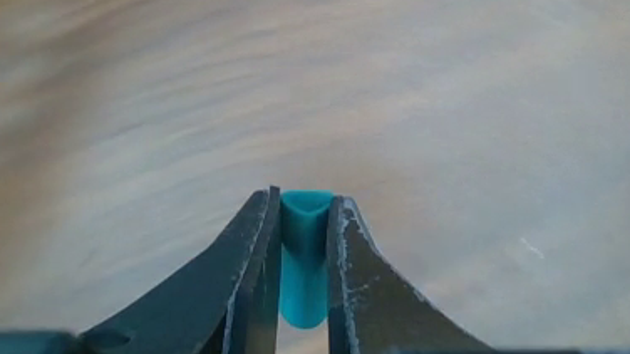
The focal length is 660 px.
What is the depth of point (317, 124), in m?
0.260
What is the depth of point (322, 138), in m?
0.260
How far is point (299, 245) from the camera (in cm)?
13.5
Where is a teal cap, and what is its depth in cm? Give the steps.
Pixel: (302, 265)
Opposite edges: (299, 327), (308, 190)
Size in the image = √((308 - 299)² + (327 - 190)²) = 137 px
True size ≈ 2.9 cm
Distance from the camera = focal length × true size / size in the image = 660 × 2.9 / 137 = 14.0 cm
